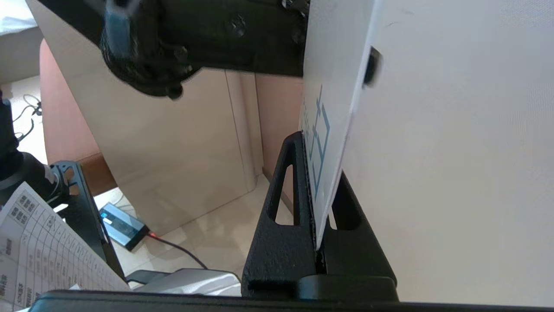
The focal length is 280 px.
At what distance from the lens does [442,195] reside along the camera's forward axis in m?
0.379

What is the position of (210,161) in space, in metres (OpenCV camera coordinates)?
(-0.233, 0.015, 0.960)

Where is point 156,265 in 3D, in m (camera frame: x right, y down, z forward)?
(-0.448, 0.398, 1.019)

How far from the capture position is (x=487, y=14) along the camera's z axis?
25.6cm

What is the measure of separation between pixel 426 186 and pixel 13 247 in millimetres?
468

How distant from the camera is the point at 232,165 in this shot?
103.0 cm

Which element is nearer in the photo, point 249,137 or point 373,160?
point 373,160

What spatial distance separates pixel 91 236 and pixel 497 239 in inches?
22.79

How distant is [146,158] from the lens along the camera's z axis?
809 millimetres

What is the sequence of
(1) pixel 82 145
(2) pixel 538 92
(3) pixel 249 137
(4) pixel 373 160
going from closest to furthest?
1. (2) pixel 538 92
2. (4) pixel 373 160
3. (1) pixel 82 145
4. (3) pixel 249 137

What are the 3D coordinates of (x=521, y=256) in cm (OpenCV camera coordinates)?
(28.1, 11.4, 31.8)

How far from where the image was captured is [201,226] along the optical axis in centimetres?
110.3

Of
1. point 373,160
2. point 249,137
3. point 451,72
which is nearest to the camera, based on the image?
point 451,72

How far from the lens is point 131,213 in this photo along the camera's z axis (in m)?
1.129

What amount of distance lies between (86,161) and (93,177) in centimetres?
5.9

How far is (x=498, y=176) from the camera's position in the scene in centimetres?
30.2

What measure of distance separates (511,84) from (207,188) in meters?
0.928

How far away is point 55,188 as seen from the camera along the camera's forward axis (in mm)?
492

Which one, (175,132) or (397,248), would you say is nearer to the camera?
(397,248)

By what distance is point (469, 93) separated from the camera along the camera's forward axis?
29.5 cm

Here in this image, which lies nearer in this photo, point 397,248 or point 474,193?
point 474,193

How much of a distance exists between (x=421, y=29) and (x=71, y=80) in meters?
0.672

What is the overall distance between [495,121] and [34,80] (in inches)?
100.18
